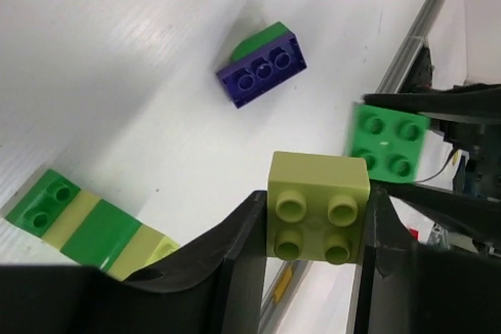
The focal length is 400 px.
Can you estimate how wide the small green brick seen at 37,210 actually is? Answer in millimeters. 18 millimeters
